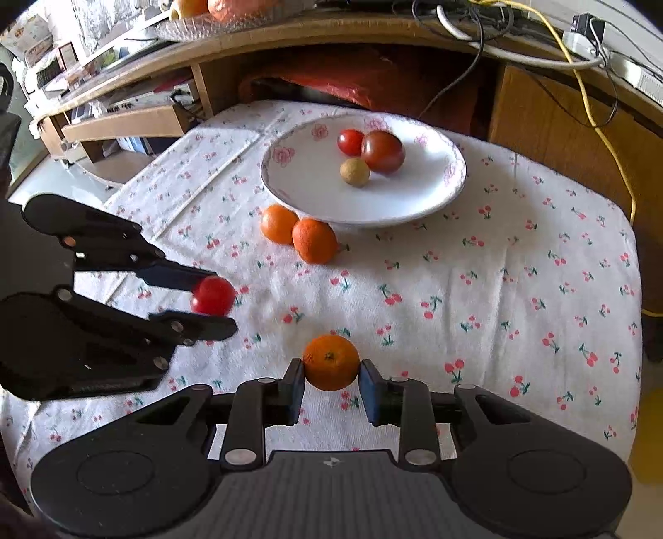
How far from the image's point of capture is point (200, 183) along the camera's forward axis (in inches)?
12.07

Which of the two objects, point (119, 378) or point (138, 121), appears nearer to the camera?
point (119, 378)

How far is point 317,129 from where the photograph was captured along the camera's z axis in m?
0.300

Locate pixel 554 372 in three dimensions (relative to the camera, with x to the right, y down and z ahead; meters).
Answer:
(0.148, 0.053, 0.161)

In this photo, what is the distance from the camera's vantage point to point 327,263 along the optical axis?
0.767 feet

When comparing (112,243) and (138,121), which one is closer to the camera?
(112,243)

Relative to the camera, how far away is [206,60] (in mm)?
321

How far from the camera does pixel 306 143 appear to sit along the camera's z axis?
0.296 metres

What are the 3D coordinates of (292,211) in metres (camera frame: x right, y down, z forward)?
(-0.032, -0.064, 0.238)

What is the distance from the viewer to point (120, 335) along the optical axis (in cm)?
11.9

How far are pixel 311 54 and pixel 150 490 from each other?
527 mm

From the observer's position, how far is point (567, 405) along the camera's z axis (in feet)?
0.481

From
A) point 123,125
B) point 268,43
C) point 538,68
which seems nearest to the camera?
point 538,68

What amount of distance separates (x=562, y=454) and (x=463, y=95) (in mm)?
501

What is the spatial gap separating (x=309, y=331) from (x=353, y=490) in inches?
6.20

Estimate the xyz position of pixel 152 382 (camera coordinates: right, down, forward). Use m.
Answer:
(-0.084, 0.042, 0.121)

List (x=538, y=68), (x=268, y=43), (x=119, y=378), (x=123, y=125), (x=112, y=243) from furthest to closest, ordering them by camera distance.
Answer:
(x=123, y=125) > (x=268, y=43) > (x=538, y=68) > (x=112, y=243) > (x=119, y=378)

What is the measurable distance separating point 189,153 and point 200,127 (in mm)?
73

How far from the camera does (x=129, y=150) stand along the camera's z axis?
2.312 ft

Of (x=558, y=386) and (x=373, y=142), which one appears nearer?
(x=558, y=386)

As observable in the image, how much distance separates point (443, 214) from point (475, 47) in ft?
0.557

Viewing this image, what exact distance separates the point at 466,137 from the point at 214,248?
11.41 inches

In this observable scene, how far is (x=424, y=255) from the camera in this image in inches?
8.99
